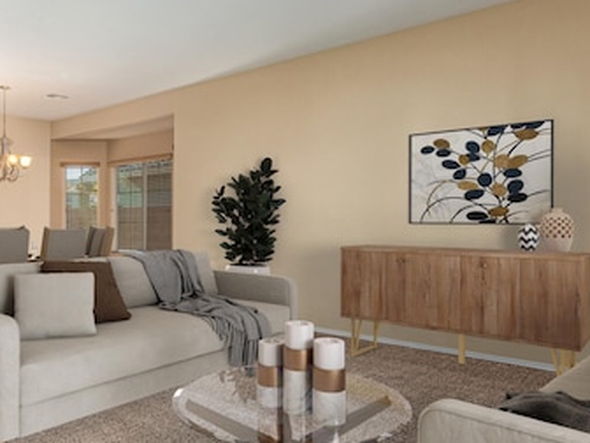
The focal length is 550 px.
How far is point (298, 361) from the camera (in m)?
2.02
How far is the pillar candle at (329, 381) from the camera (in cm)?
196.4
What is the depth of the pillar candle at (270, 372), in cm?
209.4
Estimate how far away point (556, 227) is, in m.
3.50
